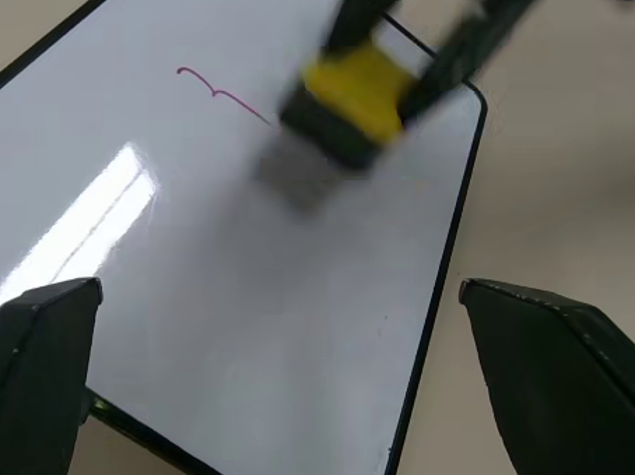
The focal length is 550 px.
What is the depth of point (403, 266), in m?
0.25
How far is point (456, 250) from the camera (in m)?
0.28
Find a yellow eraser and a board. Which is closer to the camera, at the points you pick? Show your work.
Yellow eraser: at (360, 85), depth: about 17.9 cm
Board: at (127, 157), depth: about 21.1 cm
Compare the depths: 17.9 < 21.1
Closer to the camera: yellow eraser
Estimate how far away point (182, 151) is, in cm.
22.4
